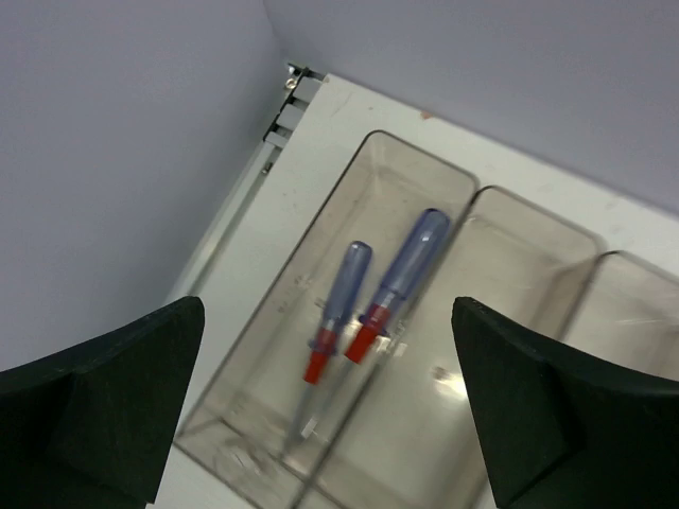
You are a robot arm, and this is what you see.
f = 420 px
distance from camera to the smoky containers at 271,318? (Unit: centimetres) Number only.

28.6

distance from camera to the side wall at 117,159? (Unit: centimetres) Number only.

24.4

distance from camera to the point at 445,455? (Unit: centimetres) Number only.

27.0

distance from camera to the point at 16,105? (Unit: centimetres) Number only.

18.3

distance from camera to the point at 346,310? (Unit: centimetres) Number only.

28.2

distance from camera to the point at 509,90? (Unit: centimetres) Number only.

25.9

